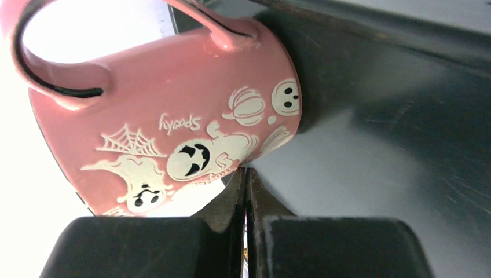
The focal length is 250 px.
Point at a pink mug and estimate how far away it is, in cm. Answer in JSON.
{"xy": [159, 114], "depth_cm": 10.7}
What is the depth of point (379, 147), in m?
0.11
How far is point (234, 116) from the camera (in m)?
0.12
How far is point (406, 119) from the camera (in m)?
0.09
